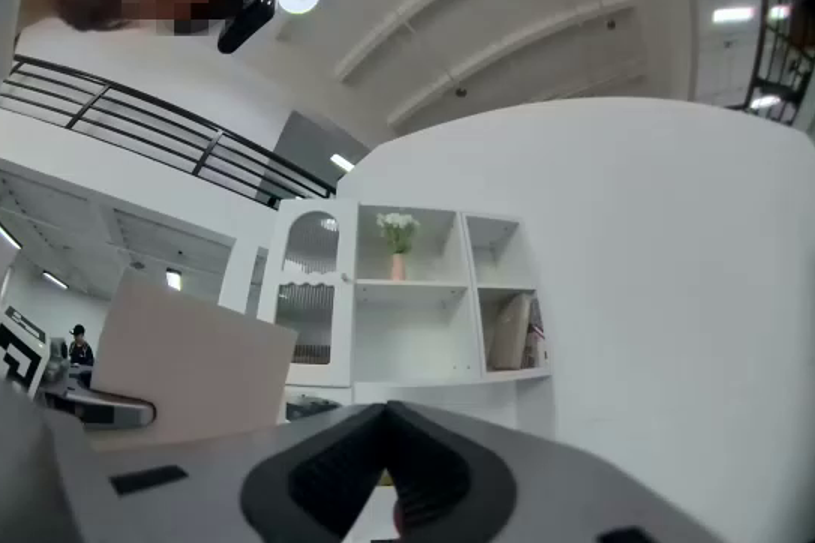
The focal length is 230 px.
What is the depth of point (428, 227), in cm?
96.2
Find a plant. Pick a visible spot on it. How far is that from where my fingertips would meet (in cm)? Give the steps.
Where the fingertips would meet: pixel (374, 391), depth ≈ 10.7 cm
Plant: pixel (398, 227), depth ≈ 79.9 cm
Forward = object depth − fingertip depth = 79.9 − 10.7 = 69.2 cm
Right of the fingertips ≈ 4.3 cm
Down from the fingertips ≈ -26.1 cm
Distance = √(forward² + right² + down²) = √(69.2² + 4.3² + (-26.1)²) = 74.1 cm
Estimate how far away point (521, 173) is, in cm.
108.5
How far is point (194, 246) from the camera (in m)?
2.124
